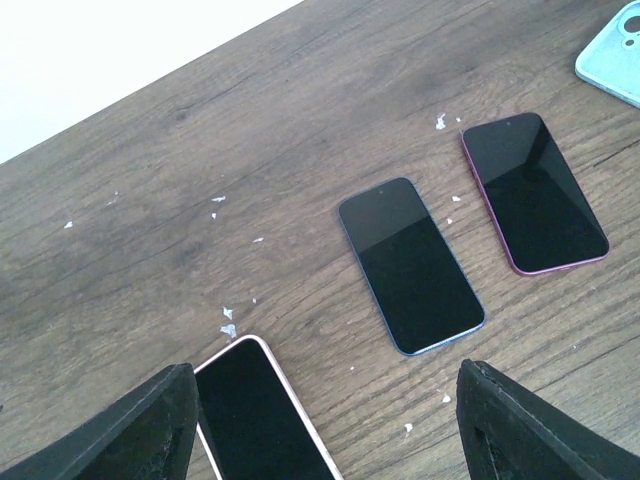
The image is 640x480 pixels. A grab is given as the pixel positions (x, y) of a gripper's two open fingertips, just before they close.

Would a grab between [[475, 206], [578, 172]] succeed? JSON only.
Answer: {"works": true}

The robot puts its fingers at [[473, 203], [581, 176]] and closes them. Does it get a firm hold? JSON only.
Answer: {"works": true}

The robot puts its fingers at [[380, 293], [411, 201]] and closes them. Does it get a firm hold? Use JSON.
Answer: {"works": false, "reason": "too_narrow"}

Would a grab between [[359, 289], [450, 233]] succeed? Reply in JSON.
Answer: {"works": true}

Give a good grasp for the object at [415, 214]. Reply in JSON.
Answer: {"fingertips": [[354, 281], [454, 239]]}

